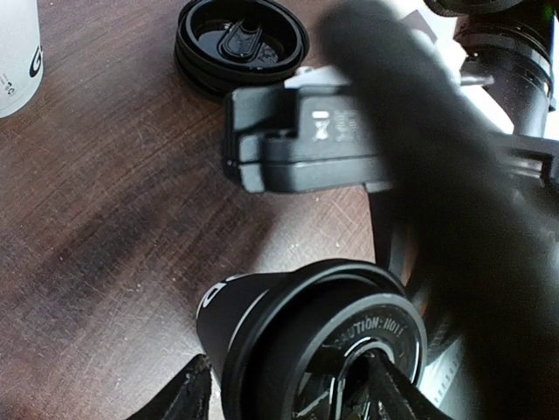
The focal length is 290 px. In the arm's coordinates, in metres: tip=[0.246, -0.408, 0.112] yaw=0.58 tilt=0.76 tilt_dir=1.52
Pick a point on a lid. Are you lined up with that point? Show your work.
Lid: pixel (233, 44)
Spot straight below the gripper: (290, 371)
Gap right in the image ~ -0.009 m
Gap up in the image ~ 0.184 m
Image right, in the arm's axes = (cos(yaw), sin(yaw)) = (cos(0.58), sin(0.58)) = (0.836, 0.548)
Image up, in the arm's axes = (-sin(yaw), cos(yaw)) = (-0.548, 0.836)
Move = gap right * image right + gap up * image up = -0.009 * (0.836, 0.548) + 0.184 * (-0.548, 0.836) = (-0.108, 0.149) m
Target = tip + move = (0.246, -0.408) + (-0.108, 0.149) = (0.138, -0.259) m
Distance to move = sqrt((-0.108)**2 + 0.149**2) = 0.184 m
Lined up (within 0.02 m)? 0.184 >= 0.02, so no
